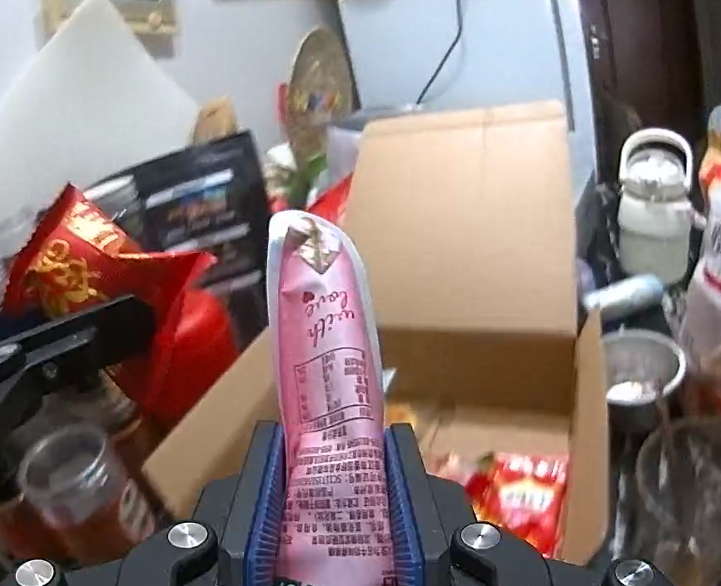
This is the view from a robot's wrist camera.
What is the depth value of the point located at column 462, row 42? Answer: 94.7 cm
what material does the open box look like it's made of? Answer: It looks like brown cardboard.
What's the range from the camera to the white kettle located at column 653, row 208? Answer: 53.3 cm
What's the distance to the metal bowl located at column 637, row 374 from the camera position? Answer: 42.8 cm
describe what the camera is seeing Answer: A gripper holds a pink printed packet in front of an open box with red packets in it, with jars, bags and other containers cluttered around.
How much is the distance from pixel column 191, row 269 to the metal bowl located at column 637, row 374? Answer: 42.4 cm
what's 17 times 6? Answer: 17 times 6 is 102.
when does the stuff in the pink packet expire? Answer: Can't tell, no expiry date is readable in the photo.
